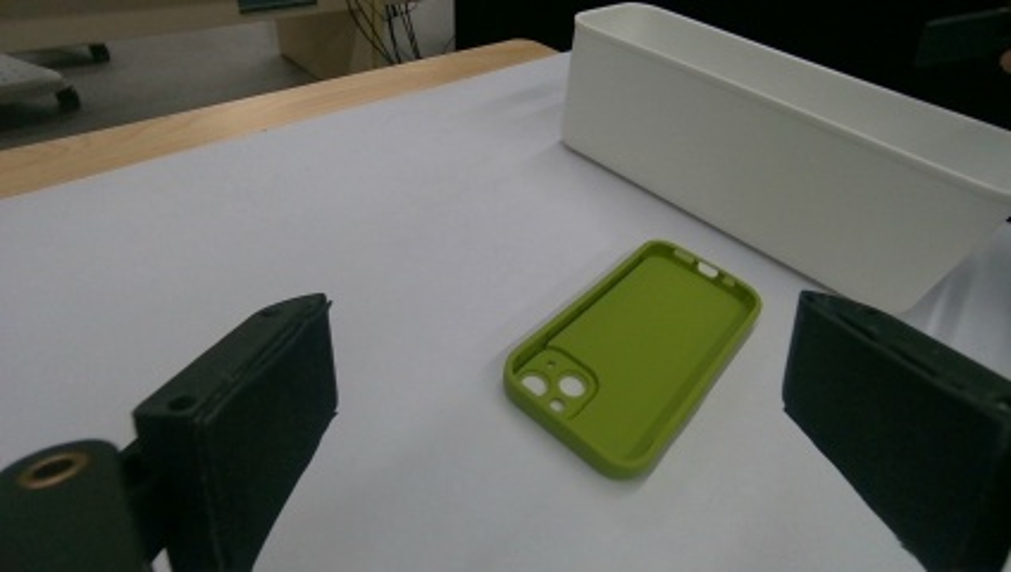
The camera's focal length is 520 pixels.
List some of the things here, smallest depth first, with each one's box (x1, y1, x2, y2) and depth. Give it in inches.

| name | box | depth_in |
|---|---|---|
| green phone case | [506, 241, 761, 479] | 9.8 |
| white plastic box | [563, 5, 1011, 312] | 10.8 |

